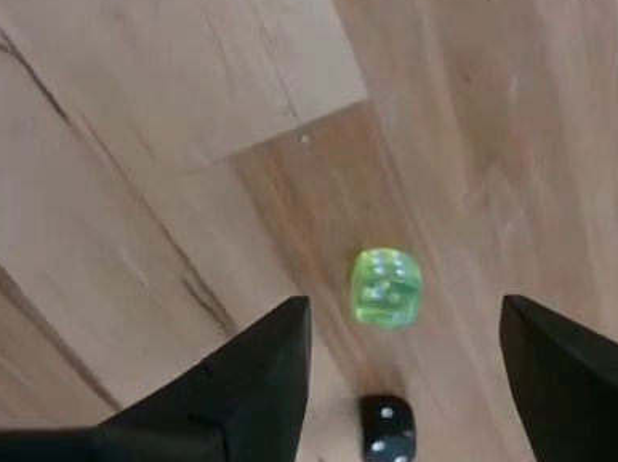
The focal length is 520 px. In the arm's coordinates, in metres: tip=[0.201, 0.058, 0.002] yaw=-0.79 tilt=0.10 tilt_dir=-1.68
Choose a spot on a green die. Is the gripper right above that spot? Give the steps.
Green die: pixel (385, 288)
Going straight down, the gripper lands at: (408, 286)
Error right in the image: about -0.006 m
Error up in the image: about 0.000 m
Image right, in the arm's axes = (cos(yaw), sin(yaw)) = (cos(-0.79), sin(-0.79)) = (0.704, -0.710)
Image up, in the arm's axes = (-sin(yaw), cos(yaw)) = (0.710, 0.704)
Move = error right * image right + error up * image up = -0.006 * (0.704, -0.710) + 0.000 * (0.710, 0.704) = (-0.004, 0.004) m
Target = tip + move = (0.201, 0.058) + (-0.004, 0.004) = (0.197, 0.062) m
Distance to move = sqrt((-0.004)^2 + 0.004^2) = 0.006 m
Lined up (within 0.02 m)? 0.006 < 0.02, so yes
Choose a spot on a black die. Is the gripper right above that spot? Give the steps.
Black die: pixel (386, 432)
Going straight down, the gripper lands at: (408, 286)
Error right in the image: about -0.005 m
Error up in the image: about -0.043 m
Image right, in the arm's axes = (cos(yaw), sin(yaw)) = (cos(-0.79), sin(-0.79)) = (0.704, -0.710)
Image up, in the arm's axes = (-sin(yaw), cos(yaw)) = (0.710, 0.704)
Move = error right * image right + error up * image up = -0.005 * (0.704, -0.710) + (-0.043) * (0.710, 0.704) = (-0.034, -0.027) m
Target = tip + move = (0.201, 0.058) + (-0.034, -0.027) = (0.167, 0.031) m
Distance to move = sqrt((-0.034)^2 + (-0.027)^2) = 0.043 m
Lined up (within 0.02 m)? 0.043 >= 0.02, so no
